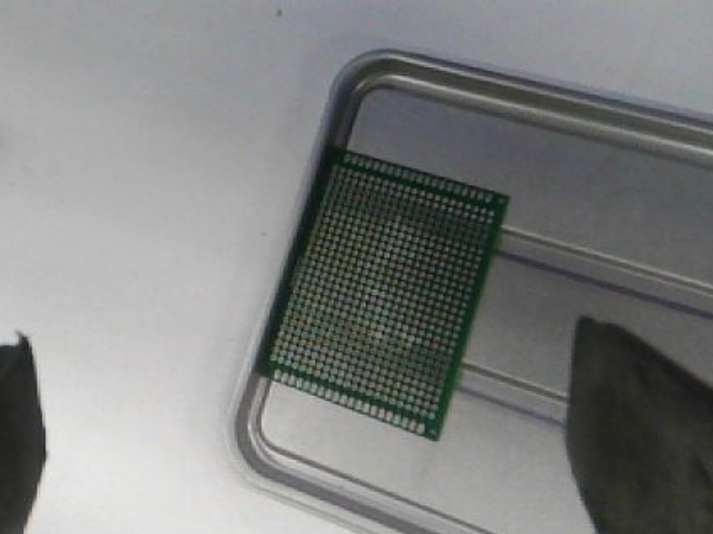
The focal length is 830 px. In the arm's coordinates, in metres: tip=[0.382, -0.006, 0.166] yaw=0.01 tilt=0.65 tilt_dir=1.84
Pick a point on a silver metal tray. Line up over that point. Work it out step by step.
Silver metal tray: pixel (673, 226)
Spot straight below the gripper: (404, 393)
Error right in the image ≈ 0.085 m
Error up in the image ≈ 0.047 m
Image right, in the arm's axes = (cos(yaw), sin(yaw)) = (cos(0.01), sin(0.01)) = (1.000, 0.010)
Image up, in the arm's axes = (-sin(yaw), cos(yaw)) = (-0.010, 1.000)
Move = error right · image right + error up · image up = 0.085 · (1.000, 0.010) + 0.047 · (-0.010, 1.000) = (0.085, 0.048) m
Goal = tip + move = (0.382, -0.006) + (0.085, 0.048) = (0.467, 0.042) m
Distance to move = √(0.085² + 0.048²) = 0.098 m
Lined up before moving (within 0.02 m)? 0.098 ≥ 0.02, so no
